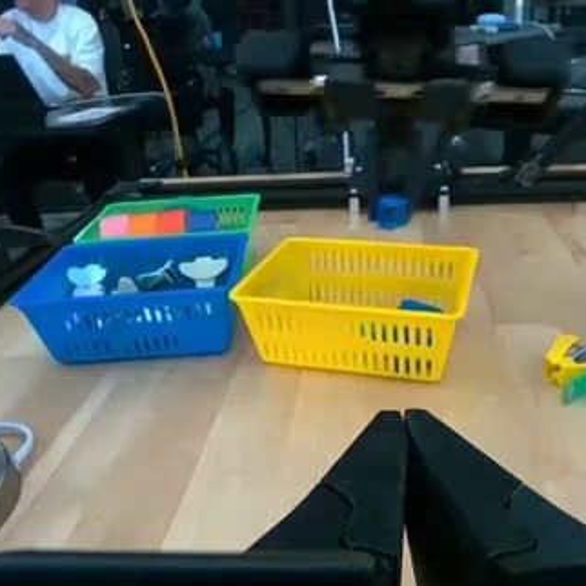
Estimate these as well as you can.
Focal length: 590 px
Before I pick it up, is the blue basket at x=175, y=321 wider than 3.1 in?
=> Yes.
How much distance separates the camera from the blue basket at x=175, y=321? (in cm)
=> ~40.8 cm.
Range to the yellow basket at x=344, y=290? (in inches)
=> ~18.9 in.
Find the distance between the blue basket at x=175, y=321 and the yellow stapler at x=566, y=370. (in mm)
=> ~260 mm.
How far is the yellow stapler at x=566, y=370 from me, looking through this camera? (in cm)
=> ~36.4 cm.
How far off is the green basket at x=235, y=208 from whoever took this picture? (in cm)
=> ~58.4 cm.
